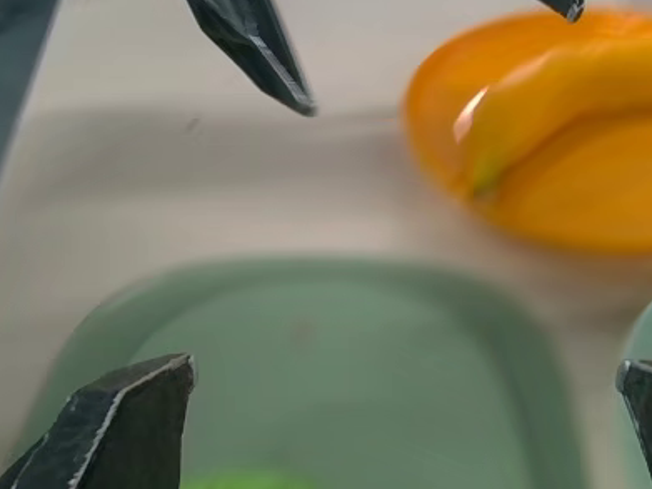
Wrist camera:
* **the point at <524, 464> depth estimate:** 22.0 cm
* **banana (x, y):** <594, 84>
* **the point at <567, 114> camera distance:** 33.2 cm
